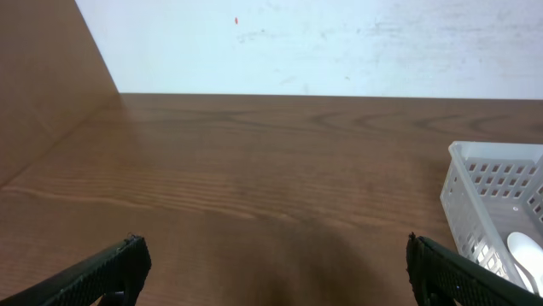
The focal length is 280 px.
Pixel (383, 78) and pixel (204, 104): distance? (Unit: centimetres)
about 39.3cm

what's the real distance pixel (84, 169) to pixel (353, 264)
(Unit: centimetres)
about 47.3cm

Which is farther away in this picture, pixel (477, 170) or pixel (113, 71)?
pixel (113, 71)

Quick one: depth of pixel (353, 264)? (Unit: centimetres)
about 32.0cm

